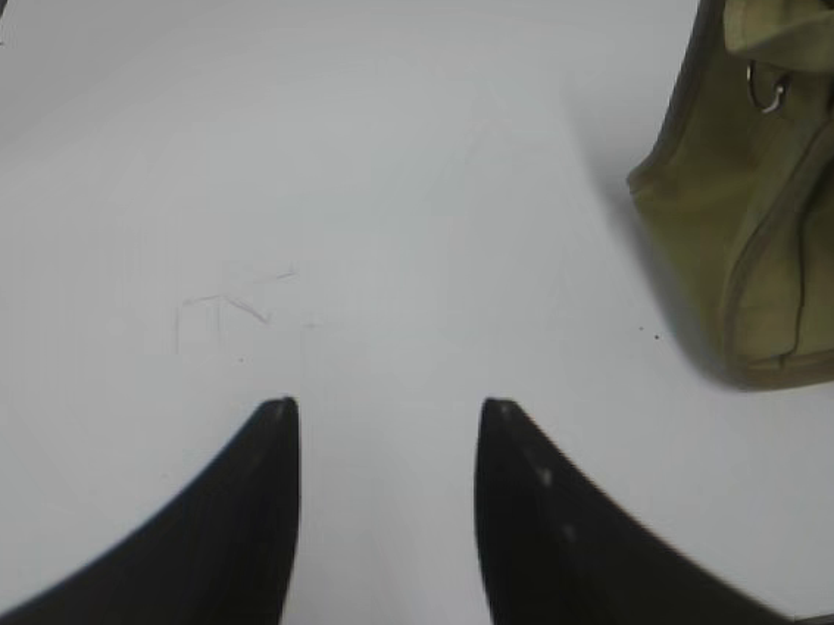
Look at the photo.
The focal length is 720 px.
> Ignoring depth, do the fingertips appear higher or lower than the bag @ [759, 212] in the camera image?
lower
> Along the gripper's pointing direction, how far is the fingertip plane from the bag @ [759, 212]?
7.5in
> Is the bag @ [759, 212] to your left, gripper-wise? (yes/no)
no
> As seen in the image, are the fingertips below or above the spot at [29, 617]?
above
